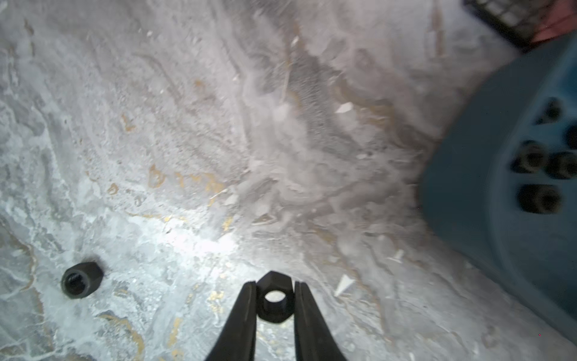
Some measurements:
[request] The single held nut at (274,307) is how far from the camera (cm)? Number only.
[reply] 8.6
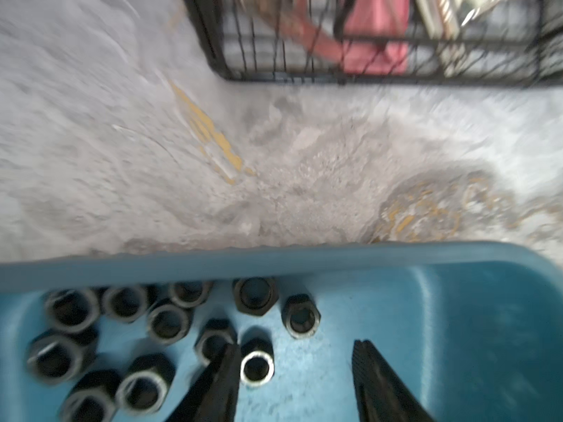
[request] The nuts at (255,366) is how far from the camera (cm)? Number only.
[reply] 11.8
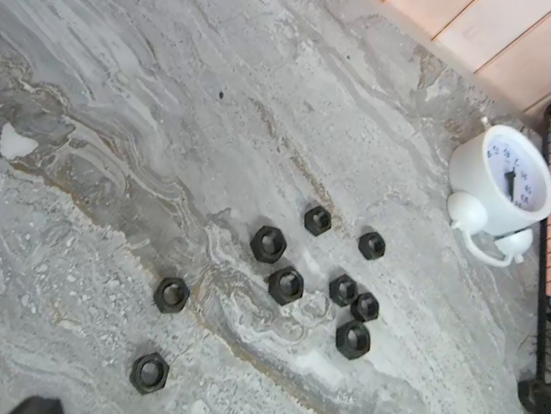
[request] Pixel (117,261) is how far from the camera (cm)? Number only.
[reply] 30.2
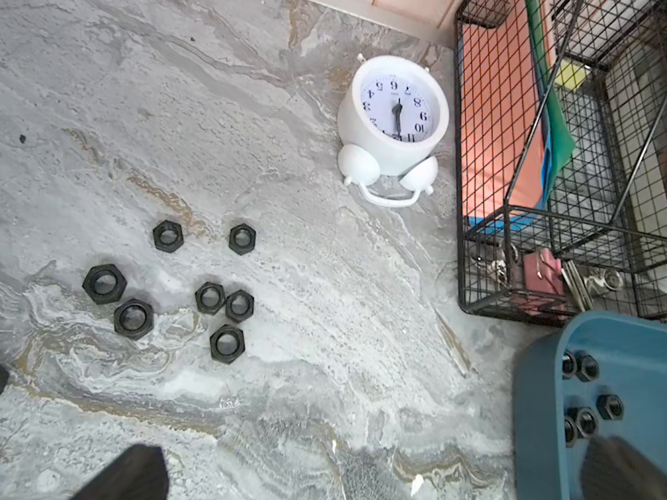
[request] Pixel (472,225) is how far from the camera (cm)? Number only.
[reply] 36.4
